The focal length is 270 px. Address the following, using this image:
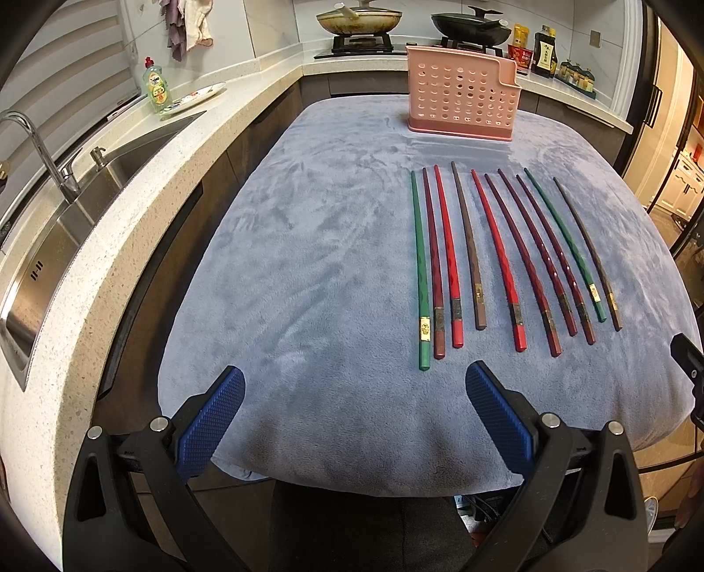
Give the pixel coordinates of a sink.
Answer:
[57,229]

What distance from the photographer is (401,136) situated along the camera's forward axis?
37.0cm

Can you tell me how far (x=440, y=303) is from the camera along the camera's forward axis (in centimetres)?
20.3

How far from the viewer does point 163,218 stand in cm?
24.4

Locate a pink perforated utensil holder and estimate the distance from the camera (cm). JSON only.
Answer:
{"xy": [460, 101], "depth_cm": 32.1}

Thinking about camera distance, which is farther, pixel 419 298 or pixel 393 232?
pixel 393 232

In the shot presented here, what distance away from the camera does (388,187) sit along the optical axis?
29.4cm

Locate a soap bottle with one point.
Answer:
[156,86]

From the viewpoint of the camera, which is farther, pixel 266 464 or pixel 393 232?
pixel 393 232

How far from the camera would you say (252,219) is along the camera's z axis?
0.286m

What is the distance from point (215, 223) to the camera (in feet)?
1.236

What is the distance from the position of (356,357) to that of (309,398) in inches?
1.76

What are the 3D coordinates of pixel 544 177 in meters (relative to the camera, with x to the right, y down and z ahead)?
(0.273, -0.154, 0.293)

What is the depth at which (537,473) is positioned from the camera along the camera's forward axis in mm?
42

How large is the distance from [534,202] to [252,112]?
487mm

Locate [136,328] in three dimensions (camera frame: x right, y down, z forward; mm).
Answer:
(-231, 46, 219)

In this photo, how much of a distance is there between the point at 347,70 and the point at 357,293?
0.769 meters

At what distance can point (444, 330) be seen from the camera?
191mm

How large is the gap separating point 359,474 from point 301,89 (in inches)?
37.02

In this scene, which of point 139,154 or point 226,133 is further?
point 139,154
